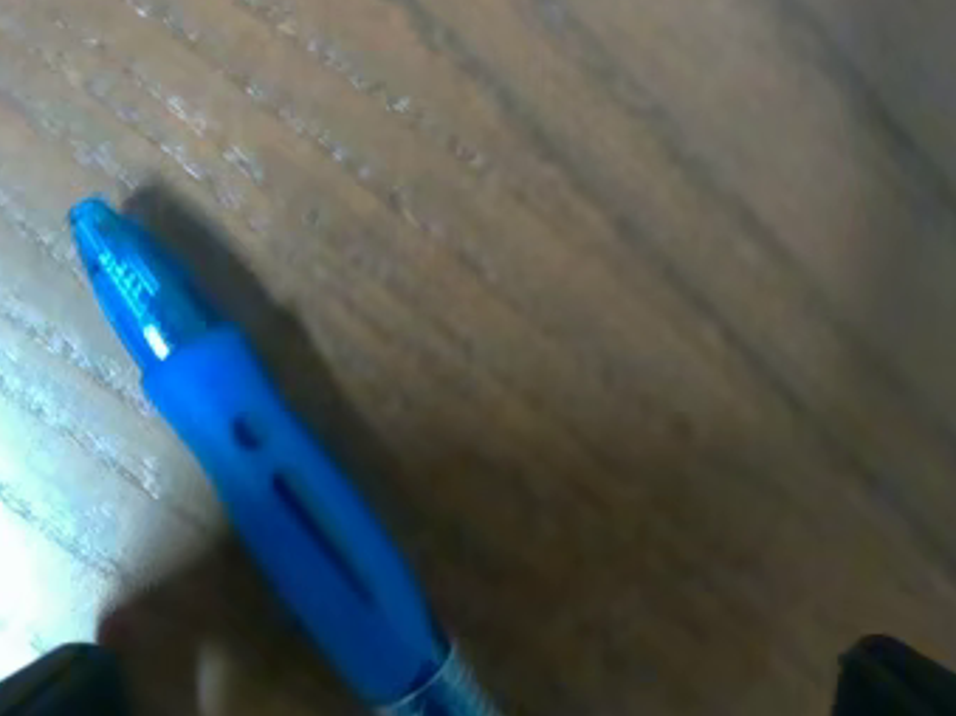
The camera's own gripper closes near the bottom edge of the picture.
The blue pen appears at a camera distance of 3.5 in.
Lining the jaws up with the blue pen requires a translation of 0.6 in to the left and 0.8 in up.
